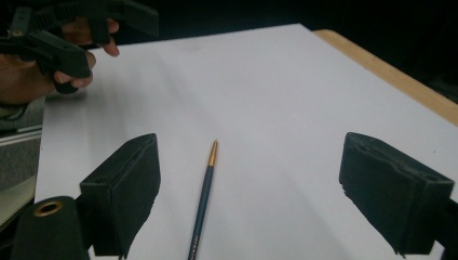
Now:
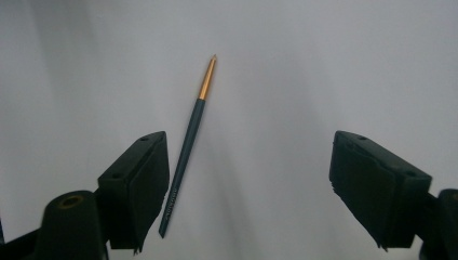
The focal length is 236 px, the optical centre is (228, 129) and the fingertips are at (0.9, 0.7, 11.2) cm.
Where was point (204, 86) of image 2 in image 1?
[211, 157]
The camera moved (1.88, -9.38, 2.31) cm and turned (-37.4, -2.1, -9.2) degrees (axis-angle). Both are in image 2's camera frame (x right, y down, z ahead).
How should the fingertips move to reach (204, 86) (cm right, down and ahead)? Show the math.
In image 1: (211, 157)
Lens distortion: small
Without the rotation = (211, 157) rotated by (37.4, 2.1, 9.2) degrees = (227, -13)
Disparity in y = -13 - 86 = -99 px
Pixels from centre = -13 - 129 = -142 px
Depth = (focal length * move down - pixels from centre * move ahead) / disparity = (236 * (-9.38) - (-142) * 2.31) / (-99) = (-2213.68 - (-328.02)) / (-99) = -1885.66 / (-99) = 19.0 cm
Right of the camera = (x - centre x) * depth / focal length = (204 - 228) * 19.0 / 236 = -1.9 cm
Down from the camera = (y - centre y) * depth / focal length = (86 - 129) * 19.0 / 236 = -3.5 cm
From the fingertips = (right, down, depth) - fingertips = (-1.9, -3.5, 19.0) - (0.9, 0.7, 11.2) = (-2.8, -4.2, 7.8) cm
Between the fingers? no
